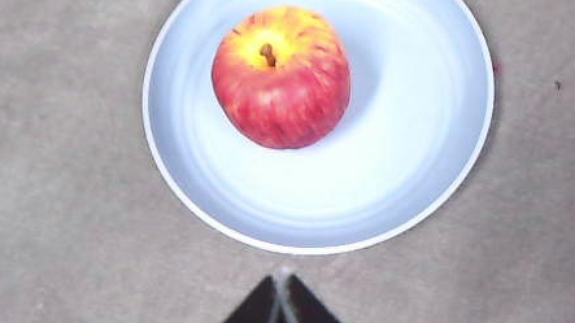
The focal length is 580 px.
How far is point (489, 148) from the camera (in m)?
0.337
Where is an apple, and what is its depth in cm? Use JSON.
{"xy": [279, 65], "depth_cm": 29.0}
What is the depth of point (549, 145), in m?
0.333
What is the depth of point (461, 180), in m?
0.315
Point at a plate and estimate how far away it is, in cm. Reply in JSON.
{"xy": [343, 192], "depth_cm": 33.6}
